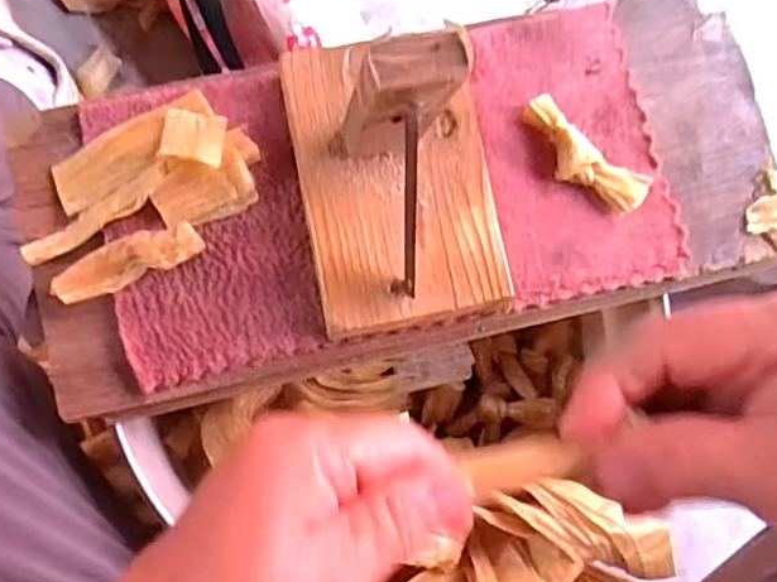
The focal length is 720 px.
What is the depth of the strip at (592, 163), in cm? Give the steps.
Edges: (523, 108), (641, 205)
Real span ≈ 7.6 cm
Span in the image = √((641 − 523)² + (205 − 108)²) = 153 px
Distance from the camera = focal length × real span / span in the image = 720 × 7.6 / 153 = 35.8 cm
